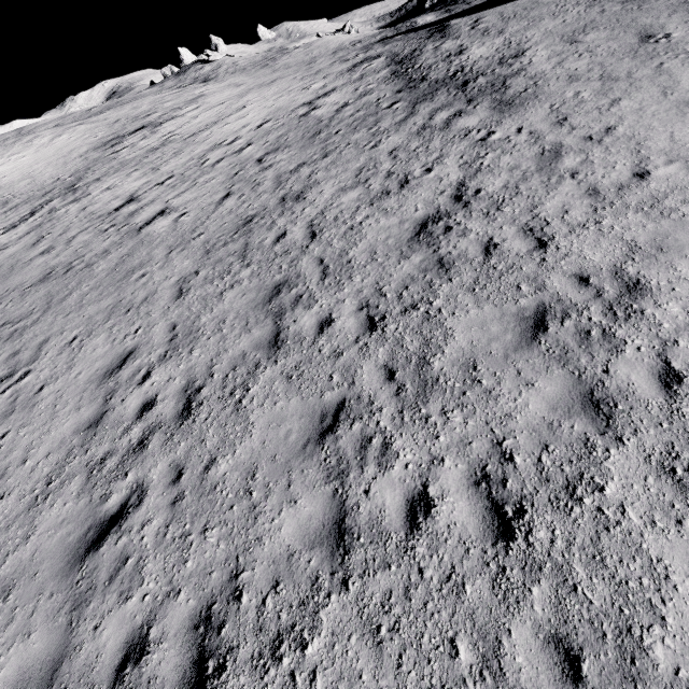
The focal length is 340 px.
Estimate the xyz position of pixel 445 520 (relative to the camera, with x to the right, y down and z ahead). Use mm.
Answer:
(1337, 2337, 4574)

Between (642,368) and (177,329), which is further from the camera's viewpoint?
(177,329)

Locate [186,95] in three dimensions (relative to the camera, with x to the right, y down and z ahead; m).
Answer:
(-13.86, -21.90, 30.27)

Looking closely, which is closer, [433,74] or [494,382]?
[494,382]

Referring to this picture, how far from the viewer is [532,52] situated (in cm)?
1489

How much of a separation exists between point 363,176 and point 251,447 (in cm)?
950

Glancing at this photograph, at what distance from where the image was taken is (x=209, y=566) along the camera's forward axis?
488 cm

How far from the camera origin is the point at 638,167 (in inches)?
326

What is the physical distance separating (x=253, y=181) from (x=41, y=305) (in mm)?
8380

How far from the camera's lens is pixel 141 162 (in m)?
18.7

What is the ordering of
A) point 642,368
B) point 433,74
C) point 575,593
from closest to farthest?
point 575,593 < point 642,368 < point 433,74

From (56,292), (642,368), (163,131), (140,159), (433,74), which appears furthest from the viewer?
(163,131)

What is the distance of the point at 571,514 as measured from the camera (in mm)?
4293

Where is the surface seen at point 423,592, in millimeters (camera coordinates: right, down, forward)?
(949, 2977, 4133)

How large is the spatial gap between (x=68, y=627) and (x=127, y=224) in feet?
43.6

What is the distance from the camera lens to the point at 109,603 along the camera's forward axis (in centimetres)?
490

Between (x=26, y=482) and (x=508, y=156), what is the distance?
46.3ft

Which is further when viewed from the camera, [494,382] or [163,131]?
[163,131]

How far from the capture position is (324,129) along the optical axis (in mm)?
15109

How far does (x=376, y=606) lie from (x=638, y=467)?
12.3 feet

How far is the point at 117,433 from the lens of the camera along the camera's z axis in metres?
6.99

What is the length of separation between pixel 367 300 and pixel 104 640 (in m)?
6.89

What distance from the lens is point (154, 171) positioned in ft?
56.0
